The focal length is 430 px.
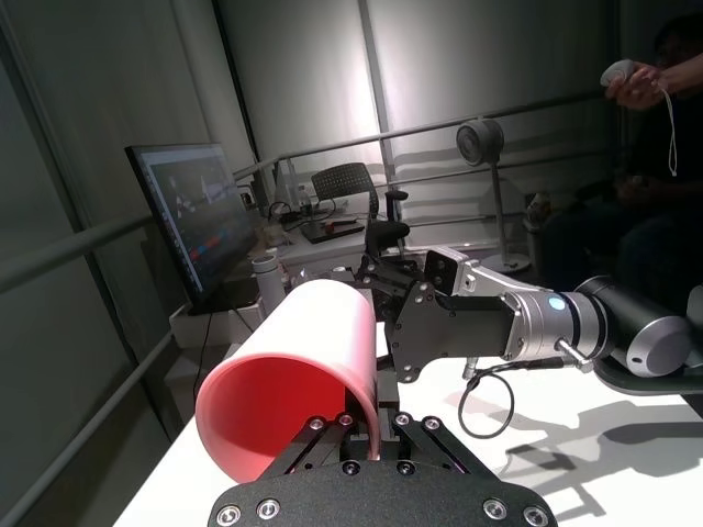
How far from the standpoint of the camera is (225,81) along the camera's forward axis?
2808 millimetres

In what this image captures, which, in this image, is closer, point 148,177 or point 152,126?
point 148,177

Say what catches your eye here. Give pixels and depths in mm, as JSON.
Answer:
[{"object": "cup", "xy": [298, 374], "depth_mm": 202}]

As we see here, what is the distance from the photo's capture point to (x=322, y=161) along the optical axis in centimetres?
313.6

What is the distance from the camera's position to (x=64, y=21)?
1296mm

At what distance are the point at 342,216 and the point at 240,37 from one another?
176.4cm

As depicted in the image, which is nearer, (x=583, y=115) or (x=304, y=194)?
(x=304, y=194)

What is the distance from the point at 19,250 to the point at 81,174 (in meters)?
0.351

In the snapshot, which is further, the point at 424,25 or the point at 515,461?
the point at 424,25

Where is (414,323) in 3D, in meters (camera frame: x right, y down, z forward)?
(0.050, 0.046, 0.325)

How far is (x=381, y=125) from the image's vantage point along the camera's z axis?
2.976 m

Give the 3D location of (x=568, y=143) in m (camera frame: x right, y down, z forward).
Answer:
(1.463, -0.794, 2.835)

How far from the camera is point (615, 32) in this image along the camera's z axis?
8.385 feet

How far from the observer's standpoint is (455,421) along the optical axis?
0.488 metres

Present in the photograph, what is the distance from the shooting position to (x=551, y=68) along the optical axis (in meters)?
2.683

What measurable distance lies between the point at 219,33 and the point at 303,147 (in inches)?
36.25

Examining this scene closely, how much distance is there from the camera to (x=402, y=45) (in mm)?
2774

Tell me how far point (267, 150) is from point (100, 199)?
1.982 metres
